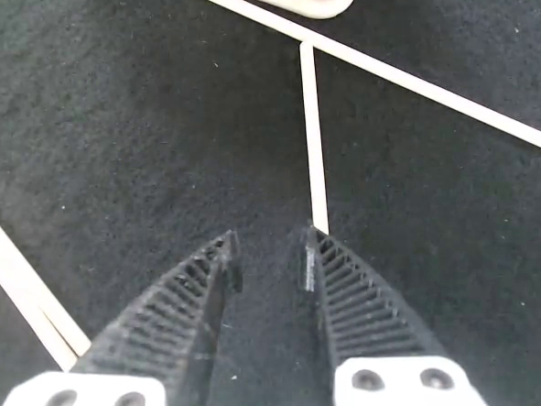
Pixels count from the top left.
<question>How far are the loose chopstick @ column 310, row 141 and pixel column 420, row 219 from each other? A rough figure will do. Tell me briefly.</question>
<answer>roughly 6 centimeters</answer>
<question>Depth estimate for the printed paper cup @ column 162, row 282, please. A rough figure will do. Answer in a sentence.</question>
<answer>This image doesn't seem to have a printed paper cup in it.</answer>
